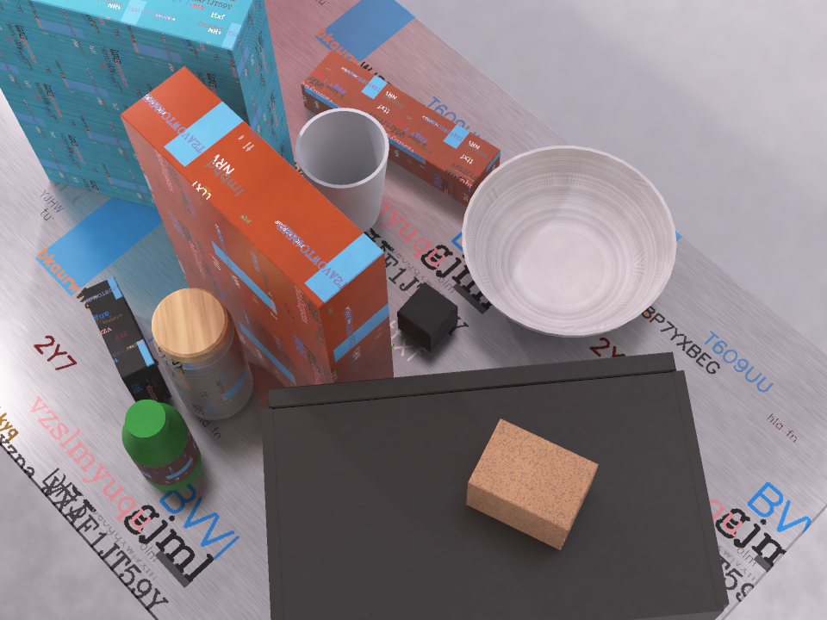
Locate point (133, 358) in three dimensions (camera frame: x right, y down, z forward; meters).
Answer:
(-0.218, 0.038, 1.005)

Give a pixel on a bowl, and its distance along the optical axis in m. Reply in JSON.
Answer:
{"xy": [568, 241], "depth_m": 1.122}

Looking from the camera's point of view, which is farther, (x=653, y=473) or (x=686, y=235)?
(x=686, y=235)

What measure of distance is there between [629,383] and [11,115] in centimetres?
64.8

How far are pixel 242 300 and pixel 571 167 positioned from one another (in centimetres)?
32.3

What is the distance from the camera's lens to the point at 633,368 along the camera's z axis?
870 mm

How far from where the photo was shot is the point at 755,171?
1506 mm

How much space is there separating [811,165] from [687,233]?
12.60 inches

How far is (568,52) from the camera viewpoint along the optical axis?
1640 mm

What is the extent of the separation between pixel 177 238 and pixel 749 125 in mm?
735

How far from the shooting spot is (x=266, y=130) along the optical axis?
3.301 feet

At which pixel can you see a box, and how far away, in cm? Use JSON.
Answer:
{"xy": [406, 127], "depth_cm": 113.3}

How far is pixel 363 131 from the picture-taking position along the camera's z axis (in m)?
1.080

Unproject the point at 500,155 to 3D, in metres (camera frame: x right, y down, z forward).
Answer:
(0.076, -0.135, 1.131)

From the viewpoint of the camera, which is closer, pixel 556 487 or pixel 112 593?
pixel 556 487

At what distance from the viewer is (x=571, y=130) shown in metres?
1.773

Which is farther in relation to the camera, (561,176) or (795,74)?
(795,74)

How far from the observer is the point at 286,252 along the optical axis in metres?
0.818

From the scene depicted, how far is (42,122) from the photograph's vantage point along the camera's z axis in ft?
3.477
